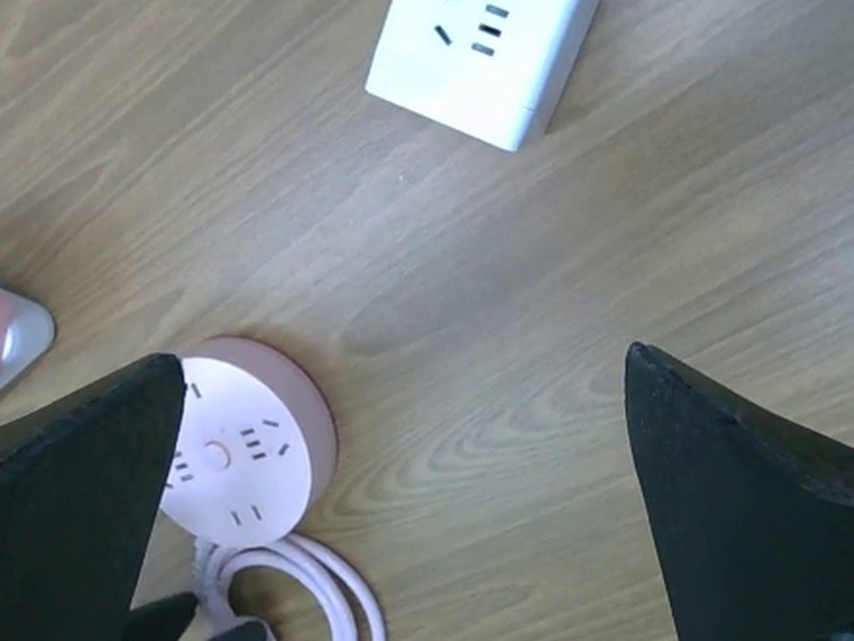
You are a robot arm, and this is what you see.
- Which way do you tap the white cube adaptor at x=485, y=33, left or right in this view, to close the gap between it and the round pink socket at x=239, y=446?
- Left
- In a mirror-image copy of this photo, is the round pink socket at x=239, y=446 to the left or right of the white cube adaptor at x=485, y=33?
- Right
